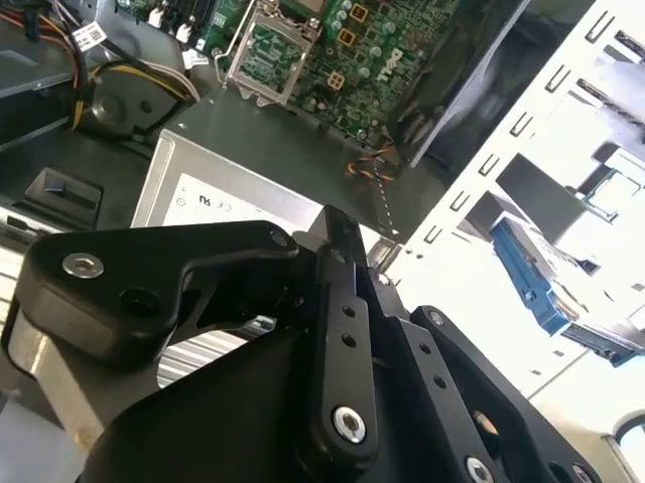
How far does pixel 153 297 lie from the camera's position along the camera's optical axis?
0.237 ft

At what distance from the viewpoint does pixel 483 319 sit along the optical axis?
469 millimetres

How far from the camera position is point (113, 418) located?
60mm

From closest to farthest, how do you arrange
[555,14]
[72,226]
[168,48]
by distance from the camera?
[555,14] < [72,226] < [168,48]

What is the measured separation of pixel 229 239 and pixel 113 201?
8.88 inches

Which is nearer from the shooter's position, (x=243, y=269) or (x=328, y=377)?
(x=328, y=377)

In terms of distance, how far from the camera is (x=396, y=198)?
0.269 metres

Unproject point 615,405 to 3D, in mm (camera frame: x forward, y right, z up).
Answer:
(1815, 1351, -757)

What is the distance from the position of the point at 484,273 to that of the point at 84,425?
0.429m

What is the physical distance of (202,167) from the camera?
0.208 metres

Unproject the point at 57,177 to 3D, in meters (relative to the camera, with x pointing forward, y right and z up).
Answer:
(0.216, -0.144, 0.035)

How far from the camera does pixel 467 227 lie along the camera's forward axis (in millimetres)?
284

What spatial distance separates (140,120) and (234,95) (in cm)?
10.7

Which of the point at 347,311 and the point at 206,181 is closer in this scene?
the point at 347,311

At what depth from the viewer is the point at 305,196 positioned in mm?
218

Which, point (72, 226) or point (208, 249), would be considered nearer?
point (208, 249)

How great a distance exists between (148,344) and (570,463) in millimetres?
82

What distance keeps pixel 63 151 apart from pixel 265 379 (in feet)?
1.002

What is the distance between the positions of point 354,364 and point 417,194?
175 mm

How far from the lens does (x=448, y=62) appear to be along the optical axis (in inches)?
8.94

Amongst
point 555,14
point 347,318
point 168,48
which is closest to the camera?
point 347,318

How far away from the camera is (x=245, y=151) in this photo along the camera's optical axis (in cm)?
22.5

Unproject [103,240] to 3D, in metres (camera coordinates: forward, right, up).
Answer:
(0.079, -0.044, 0.000)
